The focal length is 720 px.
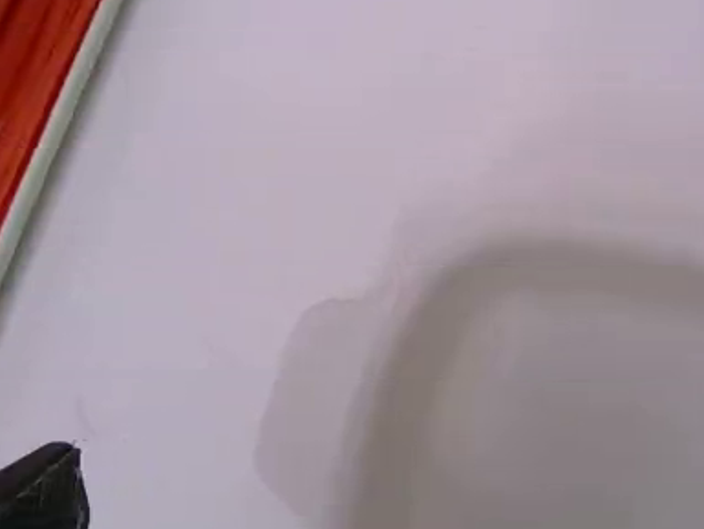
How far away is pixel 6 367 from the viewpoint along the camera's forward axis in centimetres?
27.9

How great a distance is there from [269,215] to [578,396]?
12.5 centimetres

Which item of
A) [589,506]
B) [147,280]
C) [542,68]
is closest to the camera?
[589,506]

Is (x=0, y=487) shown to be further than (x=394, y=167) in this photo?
No

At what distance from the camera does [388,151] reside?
25.9 cm

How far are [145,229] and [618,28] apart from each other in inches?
7.47

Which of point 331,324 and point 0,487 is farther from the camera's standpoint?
point 331,324

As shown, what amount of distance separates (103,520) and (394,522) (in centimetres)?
10.1

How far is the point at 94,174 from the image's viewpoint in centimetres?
28.5

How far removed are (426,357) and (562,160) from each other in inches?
3.26

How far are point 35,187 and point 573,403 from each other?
0.692 feet

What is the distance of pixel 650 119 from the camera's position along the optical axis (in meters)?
0.239

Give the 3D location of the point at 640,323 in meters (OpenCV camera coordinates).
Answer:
(0.094, 0.019, 0.227)

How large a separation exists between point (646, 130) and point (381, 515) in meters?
0.157

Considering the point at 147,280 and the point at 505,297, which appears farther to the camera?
the point at 147,280

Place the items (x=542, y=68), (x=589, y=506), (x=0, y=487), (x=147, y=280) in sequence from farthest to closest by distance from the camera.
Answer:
(x=147, y=280)
(x=542, y=68)
(x=589, y=506)
(x=0, y=487)

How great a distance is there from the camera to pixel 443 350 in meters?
0.241

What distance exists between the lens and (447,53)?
261 mm

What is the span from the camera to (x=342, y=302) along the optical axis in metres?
0.253

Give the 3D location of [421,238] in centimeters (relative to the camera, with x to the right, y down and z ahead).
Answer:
(2.5, -0.9, 25.1)

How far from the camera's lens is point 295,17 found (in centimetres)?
27.8

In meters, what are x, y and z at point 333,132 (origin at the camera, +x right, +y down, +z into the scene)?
(-0.006, -0.049, 0.265)

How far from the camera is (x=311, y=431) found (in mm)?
247
